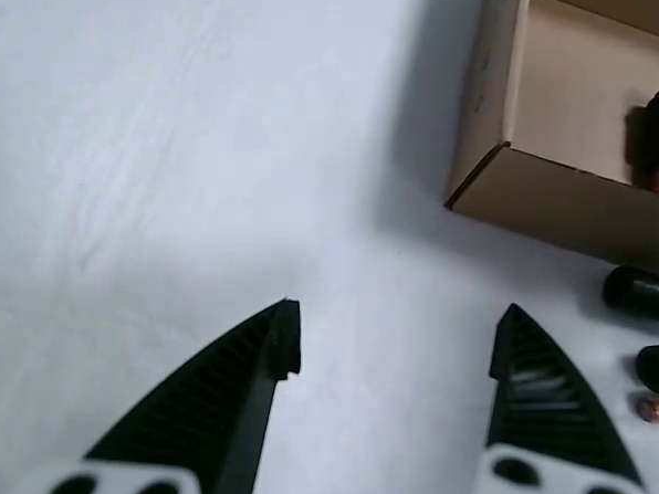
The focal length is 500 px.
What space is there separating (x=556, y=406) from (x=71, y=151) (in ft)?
0.66

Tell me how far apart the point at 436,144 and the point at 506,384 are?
0.16 m

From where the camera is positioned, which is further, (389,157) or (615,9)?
(615,9)

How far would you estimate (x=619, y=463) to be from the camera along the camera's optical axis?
7.9cm

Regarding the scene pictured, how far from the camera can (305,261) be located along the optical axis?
20.3cm

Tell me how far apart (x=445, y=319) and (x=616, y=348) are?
7.4 centimetres

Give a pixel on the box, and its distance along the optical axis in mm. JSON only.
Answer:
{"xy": [545, 196], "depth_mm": 195}

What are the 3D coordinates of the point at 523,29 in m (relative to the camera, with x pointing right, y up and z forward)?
(0.077, 0.086, 0.198)

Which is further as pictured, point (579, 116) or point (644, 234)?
point (579, 116)

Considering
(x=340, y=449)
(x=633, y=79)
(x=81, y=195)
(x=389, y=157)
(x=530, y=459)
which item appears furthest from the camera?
(x=633, y=79)

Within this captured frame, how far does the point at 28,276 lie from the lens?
182 millimetres

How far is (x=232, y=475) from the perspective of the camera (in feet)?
0.27

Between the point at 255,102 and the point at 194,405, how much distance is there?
0.17 metres

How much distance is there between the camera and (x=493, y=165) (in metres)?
0.19

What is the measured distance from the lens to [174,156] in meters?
0.21

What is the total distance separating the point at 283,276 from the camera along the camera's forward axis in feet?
0.65

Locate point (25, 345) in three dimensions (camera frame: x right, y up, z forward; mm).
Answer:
(-104, -34, 171)

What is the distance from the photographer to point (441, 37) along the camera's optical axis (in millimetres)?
275
